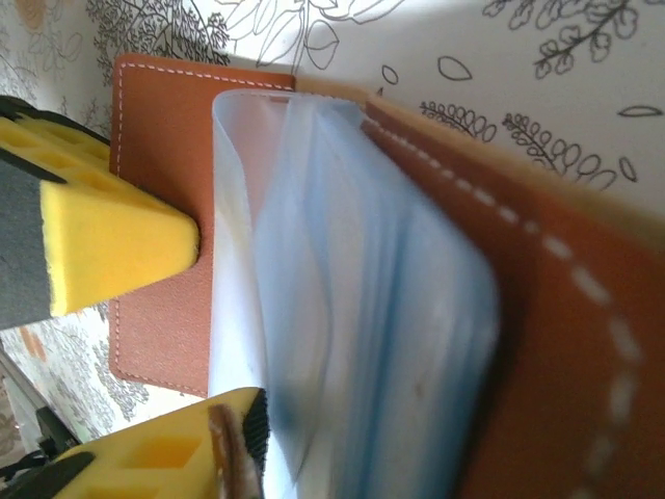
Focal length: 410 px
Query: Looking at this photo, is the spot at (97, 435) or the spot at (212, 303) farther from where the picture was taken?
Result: spot at (97, 435)
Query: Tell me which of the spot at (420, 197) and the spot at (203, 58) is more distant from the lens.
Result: spot at (203, 58)
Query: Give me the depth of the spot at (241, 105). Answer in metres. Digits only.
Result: 0.100
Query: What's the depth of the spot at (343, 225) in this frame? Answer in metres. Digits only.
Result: 0.082
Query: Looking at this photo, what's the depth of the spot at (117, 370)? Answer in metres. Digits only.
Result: 0.139
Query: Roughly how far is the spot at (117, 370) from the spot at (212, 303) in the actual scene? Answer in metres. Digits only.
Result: 0.050
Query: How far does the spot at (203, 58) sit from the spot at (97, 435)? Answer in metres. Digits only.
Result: 0.312
